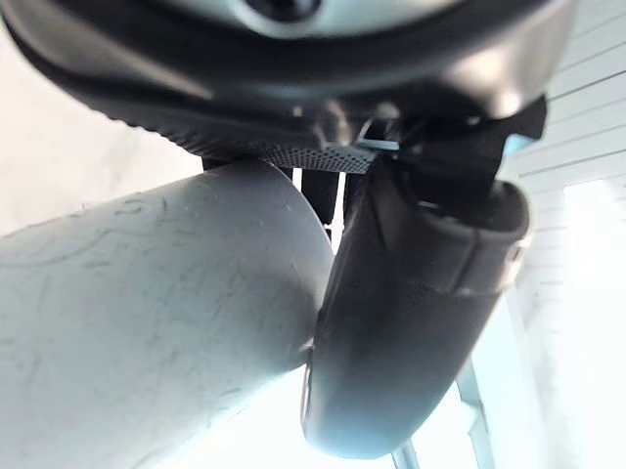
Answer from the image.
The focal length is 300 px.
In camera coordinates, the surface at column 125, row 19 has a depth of 4 cm.
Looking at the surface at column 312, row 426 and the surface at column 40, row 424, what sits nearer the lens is the surface at column 40, row 424.
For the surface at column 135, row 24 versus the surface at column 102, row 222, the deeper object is the surface at column 102, row 222.
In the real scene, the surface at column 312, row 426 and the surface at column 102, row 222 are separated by 8 cm, point to point.
